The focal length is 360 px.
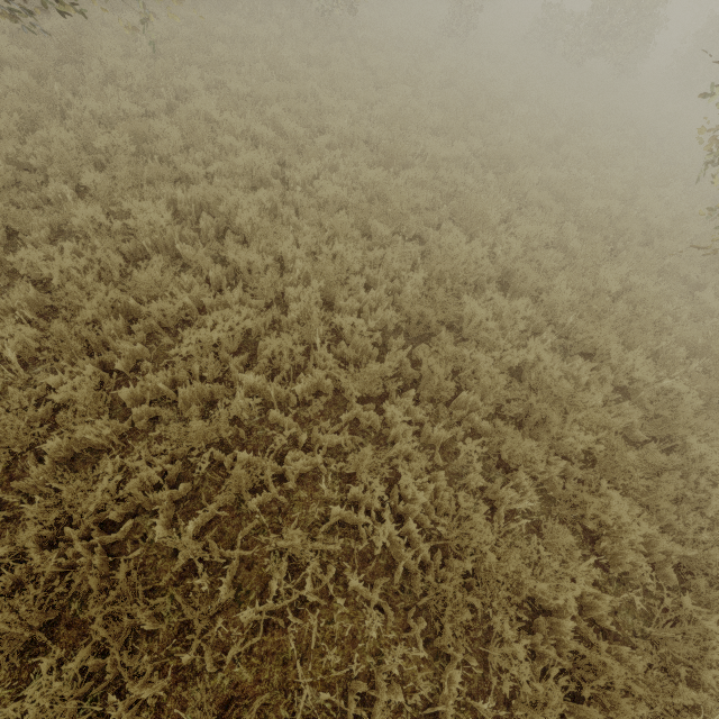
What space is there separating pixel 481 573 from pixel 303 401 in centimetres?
267

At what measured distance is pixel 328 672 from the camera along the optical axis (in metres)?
3.05

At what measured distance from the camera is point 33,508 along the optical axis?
3.17 m

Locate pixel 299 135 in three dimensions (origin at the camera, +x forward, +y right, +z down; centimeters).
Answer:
(785, -131, -489)

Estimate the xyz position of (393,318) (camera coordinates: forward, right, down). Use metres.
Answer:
(5.25, 0.50, -0.60)

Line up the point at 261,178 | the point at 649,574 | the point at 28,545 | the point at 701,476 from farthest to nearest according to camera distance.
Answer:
the point at 261,178
the point at 701,476
the point at 649,574
the point at 28,545

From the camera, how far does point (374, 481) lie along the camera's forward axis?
376 cm

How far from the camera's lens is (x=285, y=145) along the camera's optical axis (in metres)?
7.51

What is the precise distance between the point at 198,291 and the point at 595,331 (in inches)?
232

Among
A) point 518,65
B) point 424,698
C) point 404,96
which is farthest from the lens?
point 518,65

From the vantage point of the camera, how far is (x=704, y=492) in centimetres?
466

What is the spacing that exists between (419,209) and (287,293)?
3722 mm

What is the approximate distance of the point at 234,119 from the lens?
7.15 m

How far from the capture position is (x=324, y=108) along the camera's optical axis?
922 centimetres

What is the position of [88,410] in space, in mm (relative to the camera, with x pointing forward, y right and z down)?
(3547, -2677, 504)

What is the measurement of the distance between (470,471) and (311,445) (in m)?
1.95

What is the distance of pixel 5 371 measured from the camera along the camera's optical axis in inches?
157

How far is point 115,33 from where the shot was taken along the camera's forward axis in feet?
30.7

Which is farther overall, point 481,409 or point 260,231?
point 260,231

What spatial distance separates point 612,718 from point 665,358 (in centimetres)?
488

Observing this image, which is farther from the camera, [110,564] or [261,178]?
[261,178]

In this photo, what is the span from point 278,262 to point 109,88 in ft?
19.6

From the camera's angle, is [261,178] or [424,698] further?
[261,178]
